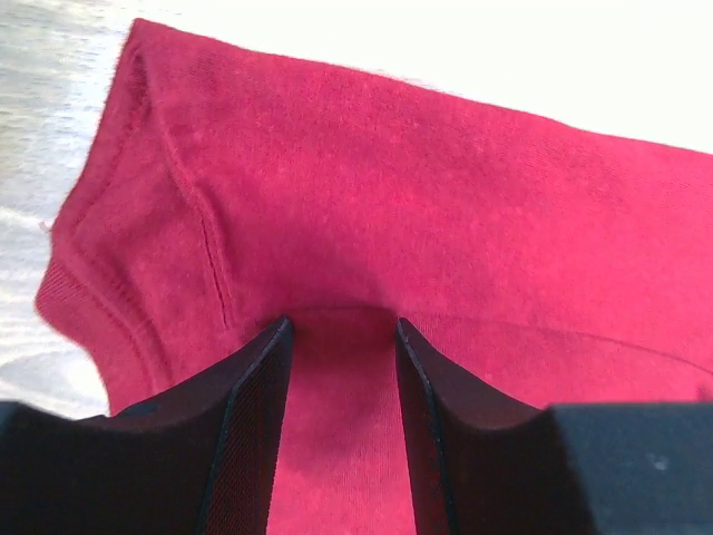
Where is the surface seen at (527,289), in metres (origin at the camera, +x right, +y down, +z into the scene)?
(0.058, 0.006, 0.151)

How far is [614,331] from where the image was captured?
0.523 ft

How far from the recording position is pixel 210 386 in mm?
88

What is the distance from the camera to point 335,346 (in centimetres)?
15.2

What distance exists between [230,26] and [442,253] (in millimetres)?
95

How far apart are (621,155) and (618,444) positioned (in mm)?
141

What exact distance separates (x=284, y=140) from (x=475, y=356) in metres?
0.098

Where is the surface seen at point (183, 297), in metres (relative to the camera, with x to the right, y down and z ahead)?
(-0.058, 0.008, 0.144)

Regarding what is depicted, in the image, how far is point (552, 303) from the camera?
0.154 m

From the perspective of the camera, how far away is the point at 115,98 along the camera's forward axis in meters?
0.128

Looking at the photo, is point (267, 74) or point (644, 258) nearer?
point (267, 74)

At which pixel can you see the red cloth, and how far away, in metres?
(368, 190), 0.138 metres

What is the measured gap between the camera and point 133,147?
13.3 cm

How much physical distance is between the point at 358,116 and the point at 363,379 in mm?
89

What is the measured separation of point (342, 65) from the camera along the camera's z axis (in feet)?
0.435

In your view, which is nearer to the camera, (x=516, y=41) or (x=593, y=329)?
(x=516, y=41)

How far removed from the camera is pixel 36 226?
140 mm
